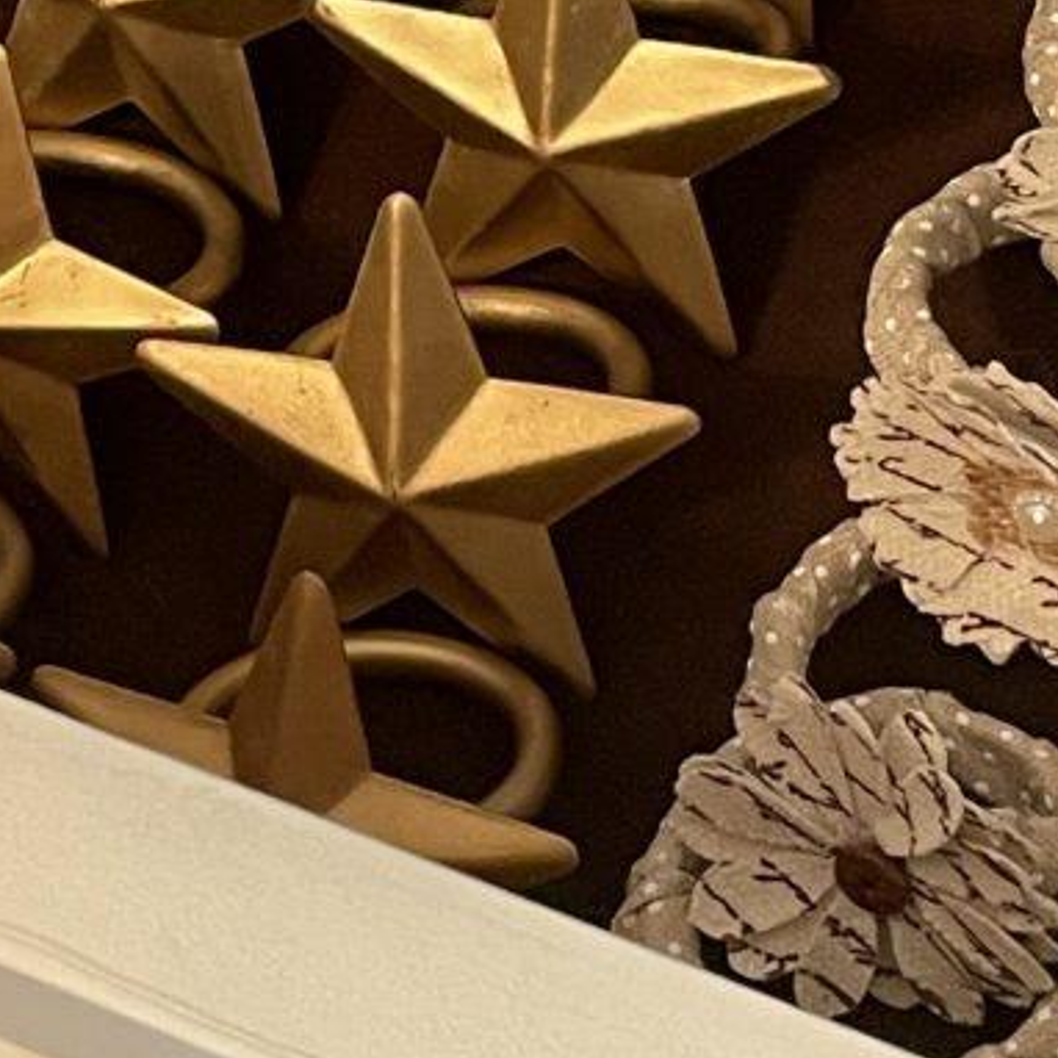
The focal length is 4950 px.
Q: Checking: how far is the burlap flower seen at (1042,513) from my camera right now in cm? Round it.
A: about 55 centimeters
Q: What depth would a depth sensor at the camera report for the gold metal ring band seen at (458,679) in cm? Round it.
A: about 57 centimeters
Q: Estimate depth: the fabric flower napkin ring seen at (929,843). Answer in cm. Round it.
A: about 53 centimeters
